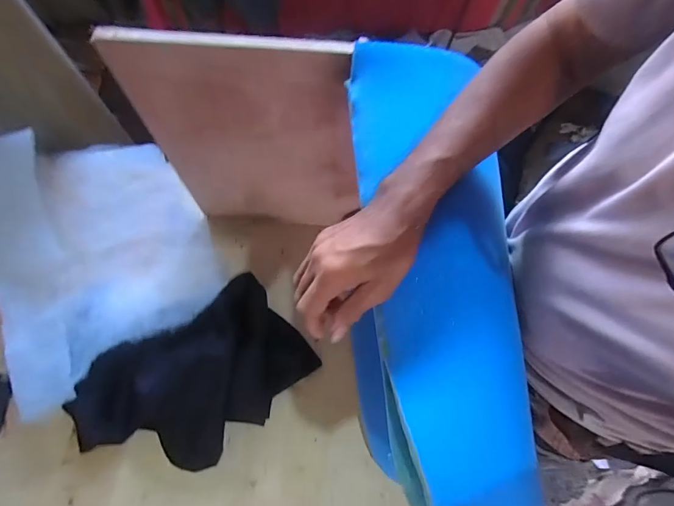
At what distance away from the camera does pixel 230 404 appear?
73.2cm

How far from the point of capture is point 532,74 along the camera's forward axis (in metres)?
0.325

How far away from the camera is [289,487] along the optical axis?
713 millimetres

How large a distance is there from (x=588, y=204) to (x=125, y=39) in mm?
556

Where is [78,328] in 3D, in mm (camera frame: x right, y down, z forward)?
(-543, 159, 792)

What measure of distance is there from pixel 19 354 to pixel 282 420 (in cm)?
54.6

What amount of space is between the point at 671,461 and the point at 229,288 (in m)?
0.690

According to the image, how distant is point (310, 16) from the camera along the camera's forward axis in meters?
1.561

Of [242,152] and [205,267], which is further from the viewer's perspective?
[205,267]

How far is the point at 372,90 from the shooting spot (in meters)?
0.446

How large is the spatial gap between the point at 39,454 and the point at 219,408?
370mm

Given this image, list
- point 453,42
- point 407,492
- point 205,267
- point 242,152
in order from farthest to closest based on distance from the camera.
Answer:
point 453,42 > point 205,267 > point 242,152 > point 407,492

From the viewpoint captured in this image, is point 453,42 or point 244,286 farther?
point 453,42

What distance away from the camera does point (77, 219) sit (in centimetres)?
92.2

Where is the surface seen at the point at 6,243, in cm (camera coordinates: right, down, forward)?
(-70.6, -2.0, 80.7)

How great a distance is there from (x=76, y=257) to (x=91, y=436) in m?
0.419

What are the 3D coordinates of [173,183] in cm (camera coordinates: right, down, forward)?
(-40.7, -17.4, 94.2)

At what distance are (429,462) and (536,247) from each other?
22.1 centimetres

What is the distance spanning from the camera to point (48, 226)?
0.874 m

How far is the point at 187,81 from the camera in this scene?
1.788ft

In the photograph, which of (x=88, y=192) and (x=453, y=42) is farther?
(x=453, y=42)

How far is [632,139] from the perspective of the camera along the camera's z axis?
247 millimetres

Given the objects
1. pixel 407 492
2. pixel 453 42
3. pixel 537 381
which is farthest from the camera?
pixel 453 42
